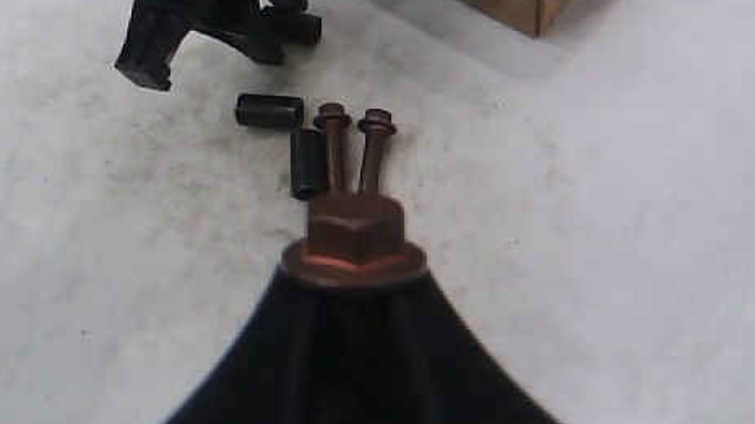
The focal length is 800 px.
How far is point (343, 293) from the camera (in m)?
0.103
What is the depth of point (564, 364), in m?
0.354
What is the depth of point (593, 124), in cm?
41.0
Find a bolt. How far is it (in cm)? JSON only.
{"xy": [332, 119], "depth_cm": 42.0}
